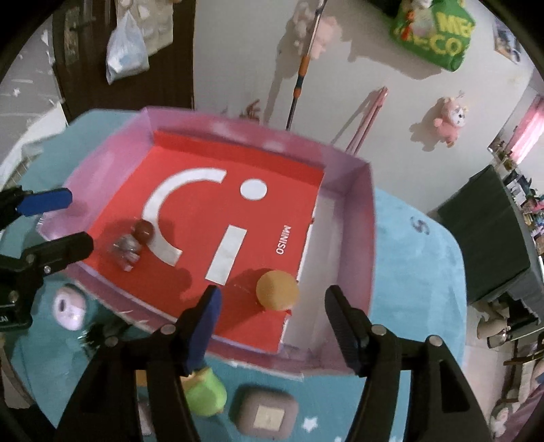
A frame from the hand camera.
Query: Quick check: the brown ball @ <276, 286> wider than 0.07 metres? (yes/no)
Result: No
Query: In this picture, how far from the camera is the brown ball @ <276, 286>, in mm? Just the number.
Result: 180
